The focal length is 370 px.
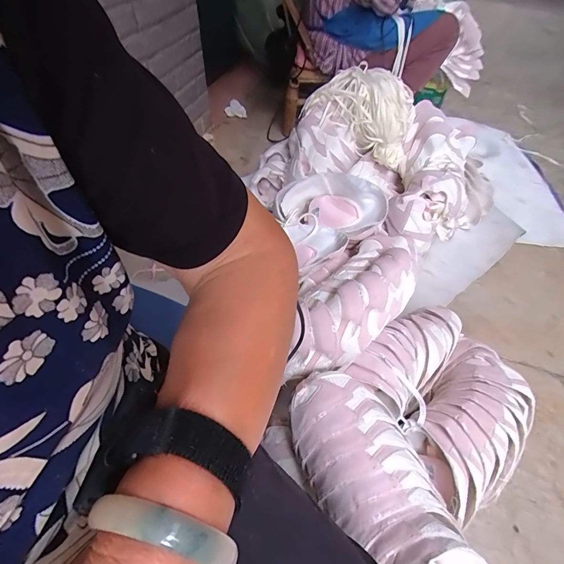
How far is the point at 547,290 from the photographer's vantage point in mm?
976

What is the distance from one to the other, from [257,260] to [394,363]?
1.627ft

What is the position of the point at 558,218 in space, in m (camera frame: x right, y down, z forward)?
(0.896, -0.206, 1.185)

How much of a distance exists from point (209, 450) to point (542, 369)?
930mm

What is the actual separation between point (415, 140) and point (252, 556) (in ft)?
3.25

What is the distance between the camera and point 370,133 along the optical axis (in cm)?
97.6

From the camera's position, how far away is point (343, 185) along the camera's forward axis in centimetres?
72.4

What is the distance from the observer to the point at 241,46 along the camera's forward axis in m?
1.61

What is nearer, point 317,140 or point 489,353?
point 489,353

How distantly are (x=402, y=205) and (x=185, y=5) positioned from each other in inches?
33.85

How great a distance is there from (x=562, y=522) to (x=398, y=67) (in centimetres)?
130.7

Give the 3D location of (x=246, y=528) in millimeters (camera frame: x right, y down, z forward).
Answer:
(-28, 195, 289)

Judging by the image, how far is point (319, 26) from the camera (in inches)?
44.75

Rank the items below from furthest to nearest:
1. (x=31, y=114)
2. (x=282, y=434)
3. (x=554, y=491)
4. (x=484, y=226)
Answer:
(x=484, y=226) → (x=554, y=491) → (x=282, y=434) → (x=31, y=114)

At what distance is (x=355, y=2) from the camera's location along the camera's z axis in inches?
41.90

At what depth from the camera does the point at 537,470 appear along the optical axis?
69.7cm

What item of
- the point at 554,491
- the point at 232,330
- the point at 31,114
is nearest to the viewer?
the point at 31,114

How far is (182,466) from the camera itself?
0.515 ft

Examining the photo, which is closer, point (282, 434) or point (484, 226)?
point (282, 434)

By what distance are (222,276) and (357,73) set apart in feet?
3.12

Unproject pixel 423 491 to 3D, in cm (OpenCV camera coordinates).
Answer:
(17.3, 25.5, 44.6)

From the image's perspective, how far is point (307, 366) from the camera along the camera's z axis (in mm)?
572

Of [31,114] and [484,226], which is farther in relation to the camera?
[484,226]
